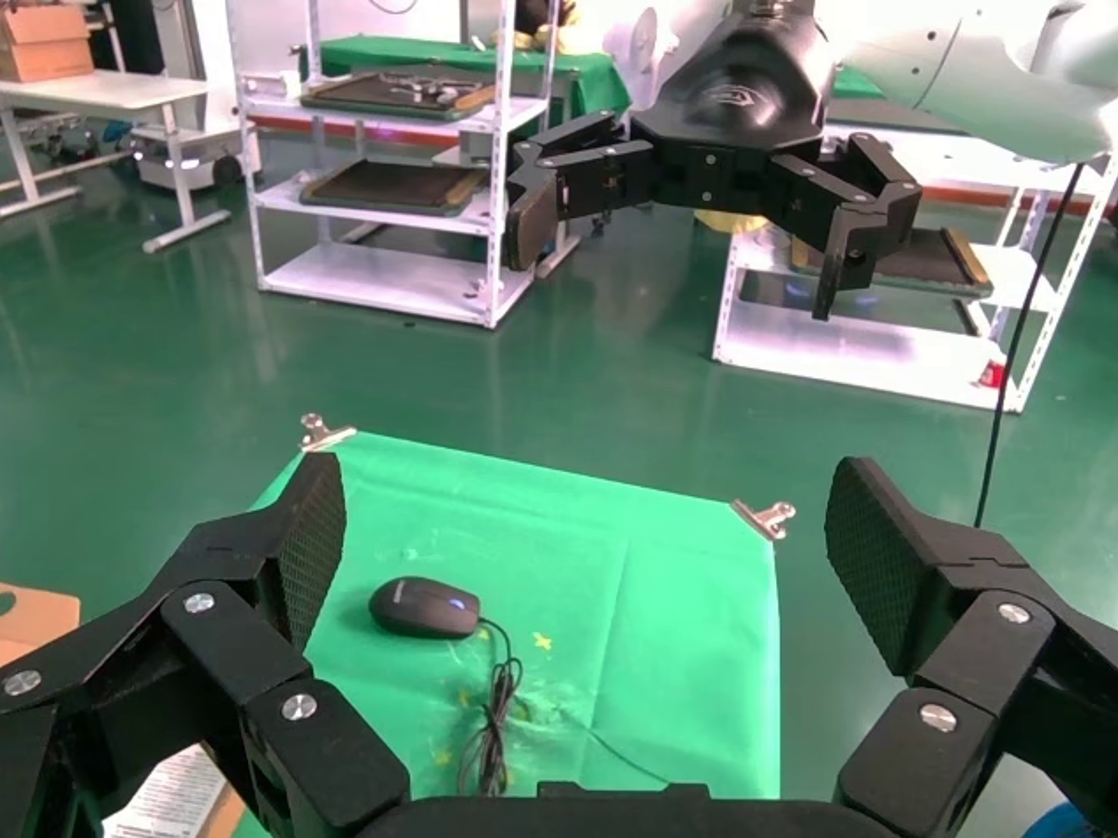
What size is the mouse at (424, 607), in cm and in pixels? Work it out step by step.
Actual span ≈ 11.3 cm
Edges: (371, 600), (479, 615)
Apparent span = √((479 - 371)² + (615 - 600)²) = 109 px
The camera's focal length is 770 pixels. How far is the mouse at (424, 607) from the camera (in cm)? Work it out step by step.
Depth = focal length · actual span / apparent span = 770 · 11.3 / 109 = 79.8 cm
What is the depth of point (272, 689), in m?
0.090
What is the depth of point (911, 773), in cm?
7.7
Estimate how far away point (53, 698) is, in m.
0.090
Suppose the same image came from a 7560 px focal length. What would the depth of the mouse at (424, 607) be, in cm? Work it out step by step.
Depth = focal length · actual span / apparent span = 7560 · 11.3 / 109 = 783.7 cm
